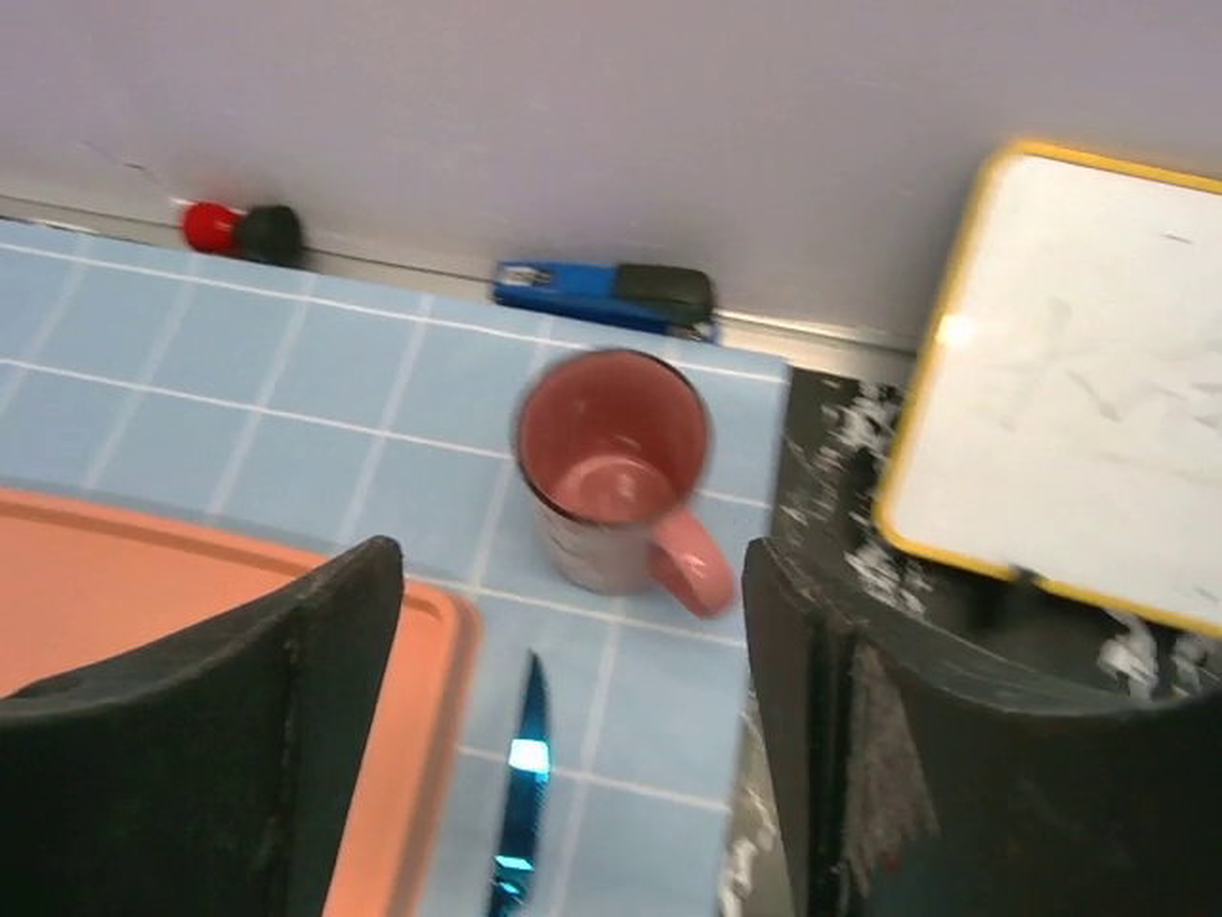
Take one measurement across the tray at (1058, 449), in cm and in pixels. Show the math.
Physical size ≈ 20.9 cm
Opposite edges: (1044, 586), (1149, 166)
Size in pixels = sqrt((1149 - 1044)^2 + (586 - 166)^2) = 433 px
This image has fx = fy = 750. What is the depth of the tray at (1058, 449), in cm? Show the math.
Distance = focal length * physical size / size in pixels = 750 * 20.9 / 433 = 36.2 cm
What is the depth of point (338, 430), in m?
0.46
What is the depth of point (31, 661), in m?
0.39
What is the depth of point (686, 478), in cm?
35.4
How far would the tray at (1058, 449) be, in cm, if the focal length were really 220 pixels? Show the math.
Distance = focal length * physical size / size in pixels = 220 * 20.9 / 433 = 10.6 cm
